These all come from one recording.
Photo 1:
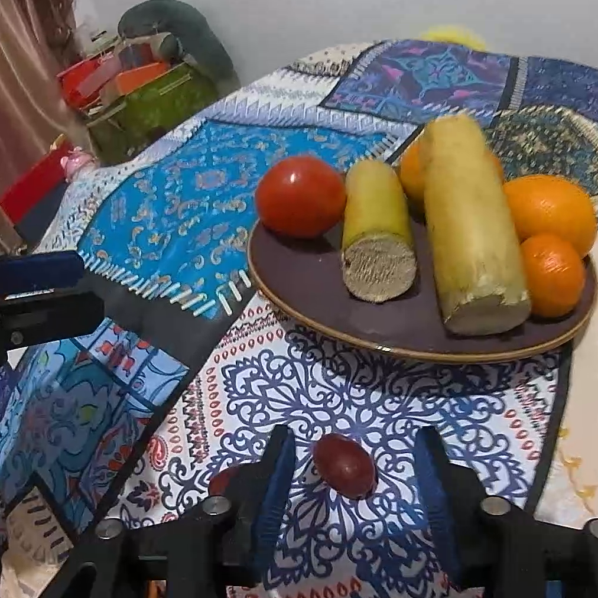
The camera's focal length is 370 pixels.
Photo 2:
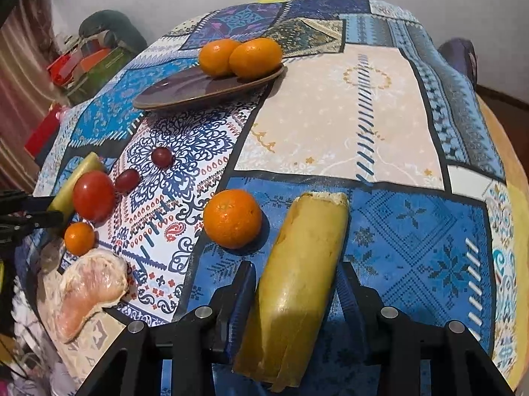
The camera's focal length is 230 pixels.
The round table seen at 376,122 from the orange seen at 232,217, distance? approx 5.7 inches
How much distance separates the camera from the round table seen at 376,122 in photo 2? It's 7.2 inches away.
